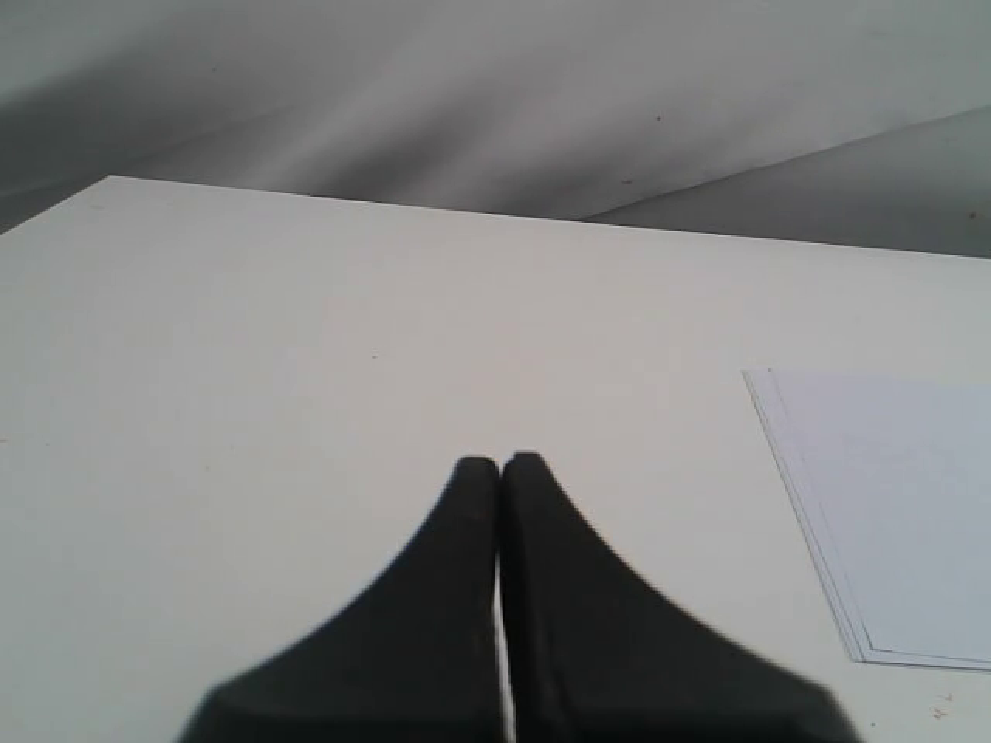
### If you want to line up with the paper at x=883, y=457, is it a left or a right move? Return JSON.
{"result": "right"}

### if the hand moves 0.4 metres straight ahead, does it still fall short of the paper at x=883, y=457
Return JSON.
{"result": false}

